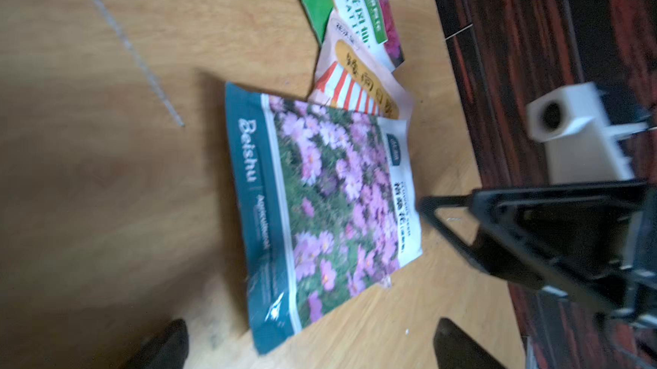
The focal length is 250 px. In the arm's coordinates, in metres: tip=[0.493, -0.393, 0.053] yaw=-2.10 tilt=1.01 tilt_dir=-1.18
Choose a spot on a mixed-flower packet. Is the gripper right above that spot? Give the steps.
Mixed-flower packet: at (320, 163)
Spot straight below the gripper: (270, 321)
Error right in the image ≈ 0.027 m
Error up in the image ≈ 0.073 m
Image right, in the arm's axes = (cos(yaw), sin(yaw)) = (cos(-2.10), sin(-2.10)) = (-0.505, -0.863)
Image up, in the arm's axes = (-sin(yaw), cos(yaw)) = (0.863, -0.505)
Move = error right × image right + error up × image up = 0.027 × (-0.505, -0.863) + 0.073 × (0.863, -0.505) = (0.049, -0.060) m
Target = tip + move = (0.493, -0.393) + (0.049, -0.060) = (0.542, -0.453) m
Length of the move = √(0.049² + (-0.060)²) = 0.077 m
Lined up (within 0.02 m)? 0.077 ≥ 0.02, so no
